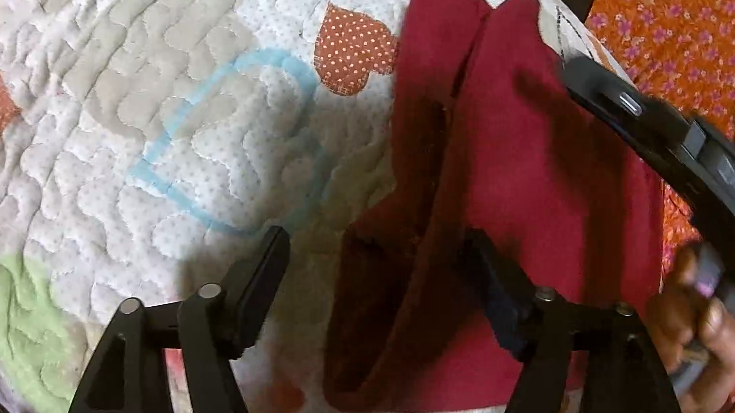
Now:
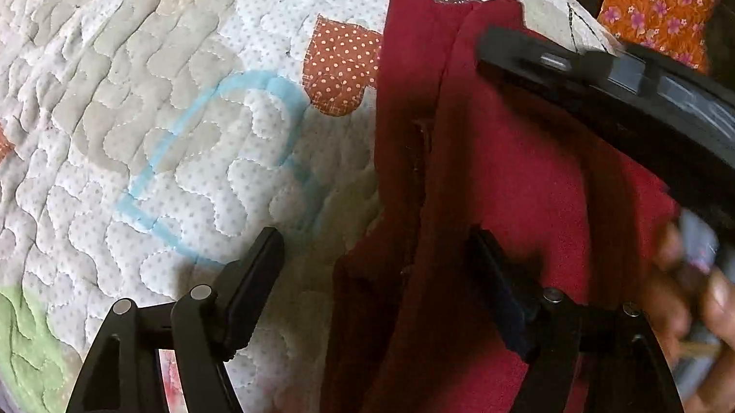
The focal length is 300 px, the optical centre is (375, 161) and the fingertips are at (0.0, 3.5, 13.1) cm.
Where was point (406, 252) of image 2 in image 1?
[414, 223]
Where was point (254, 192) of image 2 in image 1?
[267, 160]
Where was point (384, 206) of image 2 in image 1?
[396, 179]
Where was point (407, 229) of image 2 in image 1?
[415, 201]
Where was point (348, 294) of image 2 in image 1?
[355, 258]
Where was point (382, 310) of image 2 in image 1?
[391, 271]
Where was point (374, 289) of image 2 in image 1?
[383, 252]
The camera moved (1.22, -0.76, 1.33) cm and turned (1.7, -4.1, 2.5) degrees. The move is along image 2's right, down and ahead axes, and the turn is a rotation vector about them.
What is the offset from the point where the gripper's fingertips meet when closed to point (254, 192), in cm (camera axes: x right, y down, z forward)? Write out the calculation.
Match in image 1: (267, 160)
Lens distortion: small
With the camera's turn undone = (267, 160) rotated by (-1.7, 4.1, -2.5) degrees = (291, 173)
Disparity in x = 291 − 254 = 37 px
Pixels from centre = 291 − 375 = -84 px
Depth = (focal length × move right − pixels from centre × move ahead) ÷ disparity = (300 × 1.22 − (-84) × 1.33) ÷ 37 = (366 − (-111.72)) ÷ 37 = 477.72 ÷ 37 = 12.9 cm
Right of the camera ≈ -5.5 cm
Down from the camera ≈ 1.4 cm
Offset = (right, down, depth) − fingertips = (-5.5, 1.4, 12.9) − (0.0, 3.5, 13.1) = (-5.5, -2.1, -0.2) cm
Would closing now pinch that exact spot? no
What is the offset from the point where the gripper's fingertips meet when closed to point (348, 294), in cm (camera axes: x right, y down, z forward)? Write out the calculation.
Match in image 1: (355, 258)
Lens distortion: small
With the camera's turn undone = (355, 258) rotated by (-1.7, 4.1, -2.5) degrees = (381, 268)
Disparity in x = 381 − 348 = 33 px
Pixels from centre = 381 − 375 = 6 px
Depth = (focal length × move right − pixels from centre × move ahead) ÷ disparity = (300 × 1.22 − 6 × 1.33) ÷ 33 = (366 − 7.98) ÷ 33 = 358.02 ÷ 33 = 10.8 cm
Right of the camera ≈ -1.1 cm
Down from the camera ≈ 5.1 cm
Offset = (right, down, depth) − fingertips = (-1.1, 5.1, 10.8) − (0.0, 3.5, 13.1) = (-1.1, 1.6, -2.3) cm
Would closing now pinch that exact spot? maybe
